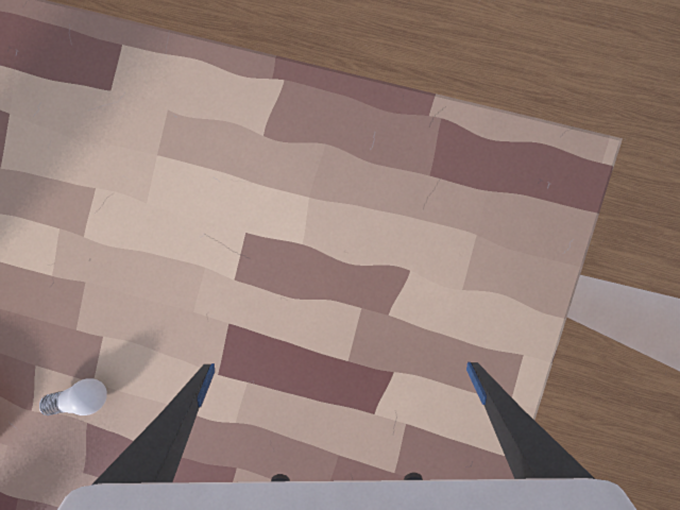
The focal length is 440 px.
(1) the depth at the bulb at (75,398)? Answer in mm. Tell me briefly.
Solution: Depth: 234 millimeters.
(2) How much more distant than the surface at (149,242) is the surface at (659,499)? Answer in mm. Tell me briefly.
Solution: 677 millimeters, approximately.
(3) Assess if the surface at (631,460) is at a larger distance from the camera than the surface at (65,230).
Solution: yes
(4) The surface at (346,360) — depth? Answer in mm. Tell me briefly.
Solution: Maybe 240 millimeters.
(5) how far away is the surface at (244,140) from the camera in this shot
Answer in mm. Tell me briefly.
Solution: Roughly 236 millimeters.
